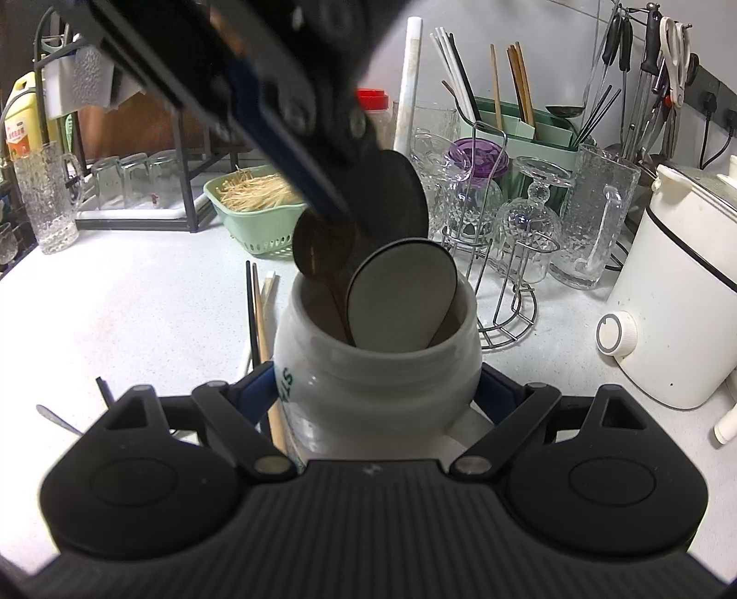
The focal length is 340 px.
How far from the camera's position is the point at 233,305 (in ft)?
0.976

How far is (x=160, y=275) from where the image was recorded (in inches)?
12.75

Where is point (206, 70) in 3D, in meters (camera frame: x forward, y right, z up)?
(0.071, -0.045, 0.058)

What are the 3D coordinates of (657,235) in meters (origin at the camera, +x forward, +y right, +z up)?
(0.205, 0.234, 0.040)

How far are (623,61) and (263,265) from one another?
0.550 m

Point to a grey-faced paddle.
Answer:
[400,299]

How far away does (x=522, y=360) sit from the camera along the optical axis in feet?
0.872

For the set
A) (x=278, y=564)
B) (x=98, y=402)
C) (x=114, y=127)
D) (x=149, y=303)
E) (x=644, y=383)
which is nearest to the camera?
(x=278, y=564)

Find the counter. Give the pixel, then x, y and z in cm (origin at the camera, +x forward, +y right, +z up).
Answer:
(138, 313), at (27.3, -22.8, -2.8)

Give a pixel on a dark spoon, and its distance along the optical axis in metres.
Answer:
[322,249], 0.090 metres

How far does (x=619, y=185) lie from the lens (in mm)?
271

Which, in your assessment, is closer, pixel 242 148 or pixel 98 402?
pixel 98 402

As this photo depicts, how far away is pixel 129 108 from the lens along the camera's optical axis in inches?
14.75

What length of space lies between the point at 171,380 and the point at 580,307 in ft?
1.325

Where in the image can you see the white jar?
(375, 364)

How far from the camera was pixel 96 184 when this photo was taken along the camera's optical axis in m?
0.412

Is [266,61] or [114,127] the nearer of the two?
[266,61]

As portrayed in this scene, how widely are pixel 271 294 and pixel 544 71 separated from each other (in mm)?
479

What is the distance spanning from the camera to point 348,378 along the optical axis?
0.275 feet

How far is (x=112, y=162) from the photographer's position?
0.408 m

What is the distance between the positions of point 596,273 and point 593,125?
21.3cm
